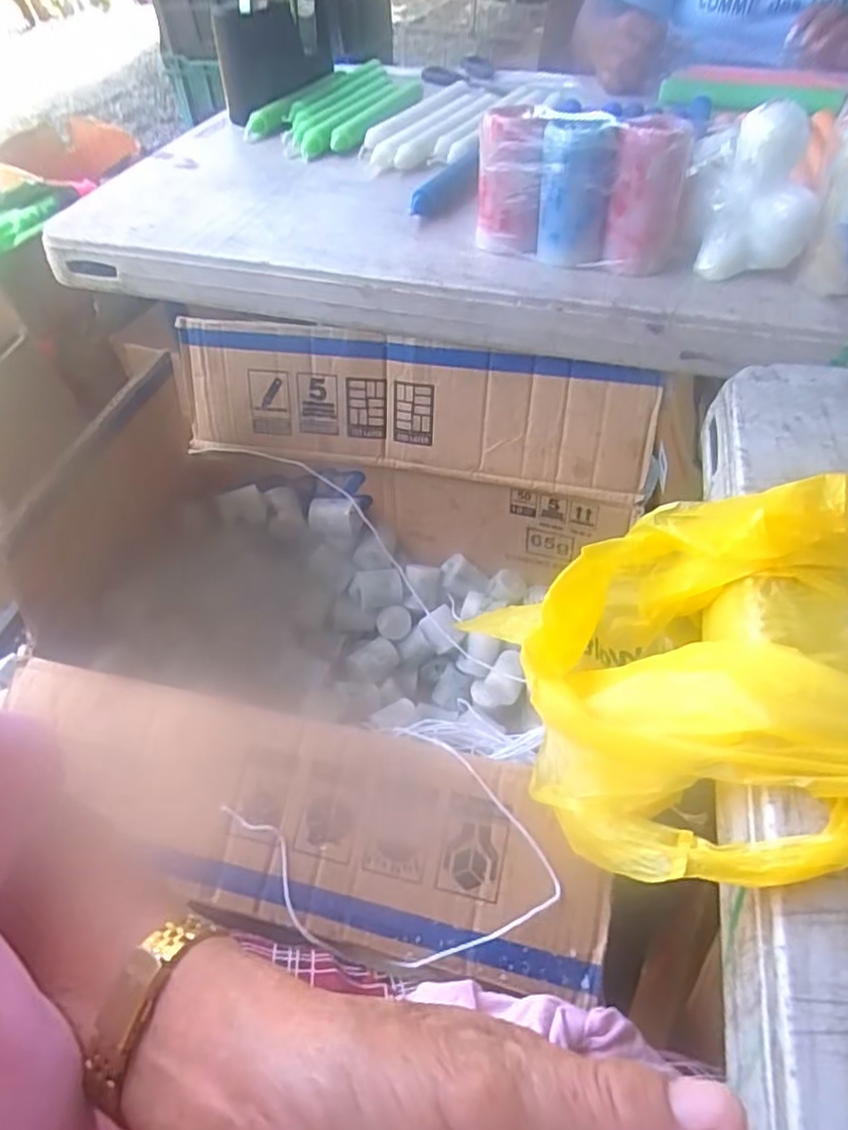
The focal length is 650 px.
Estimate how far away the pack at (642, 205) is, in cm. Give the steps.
Edge pixels: (660, 114), (636, 276)
Actual span ≈ 11.9 cm
Span in the image = √((660 − 636)² + (276 − 114)²) = 164 px
Depth = focal length × actual span / span in the image = 650 × 11.9 / 164 = 47.2 cm
